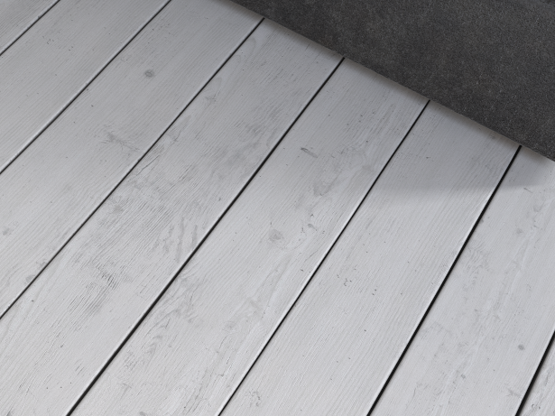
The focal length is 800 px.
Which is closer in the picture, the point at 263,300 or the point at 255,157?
the point at 263,300

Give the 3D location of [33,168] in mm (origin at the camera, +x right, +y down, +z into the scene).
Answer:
(-404, -66, 1300)

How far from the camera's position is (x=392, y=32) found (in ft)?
4.35

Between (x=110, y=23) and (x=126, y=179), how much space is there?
13.8 inches

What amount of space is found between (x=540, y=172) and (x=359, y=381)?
19.6 inches

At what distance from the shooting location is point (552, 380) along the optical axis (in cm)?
120

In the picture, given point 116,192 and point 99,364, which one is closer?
point 99,364

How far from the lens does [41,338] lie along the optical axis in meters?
1.15

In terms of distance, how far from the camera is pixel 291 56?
1.47 metres

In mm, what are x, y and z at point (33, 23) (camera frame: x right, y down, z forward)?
(-457, -347, 1464)

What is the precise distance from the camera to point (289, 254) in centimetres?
126

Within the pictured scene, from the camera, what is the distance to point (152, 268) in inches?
48.2

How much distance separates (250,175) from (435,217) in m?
0.31

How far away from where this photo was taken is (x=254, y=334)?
46.6 inches

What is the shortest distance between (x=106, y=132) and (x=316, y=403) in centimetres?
57

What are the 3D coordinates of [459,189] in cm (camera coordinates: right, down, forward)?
(30, -3, 135)

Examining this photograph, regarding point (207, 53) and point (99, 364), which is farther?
point (207, 53)

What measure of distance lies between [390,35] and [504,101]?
212 millimetres

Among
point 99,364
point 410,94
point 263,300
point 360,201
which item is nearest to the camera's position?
point 99,364

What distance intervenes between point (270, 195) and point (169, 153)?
19 cm

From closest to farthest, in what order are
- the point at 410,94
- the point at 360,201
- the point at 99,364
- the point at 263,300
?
the point at 99,364
the point at 263,300
the point at 360,201
the point at 410,94

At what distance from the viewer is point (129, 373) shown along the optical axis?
3.72ft

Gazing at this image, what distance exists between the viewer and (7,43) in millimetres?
1428
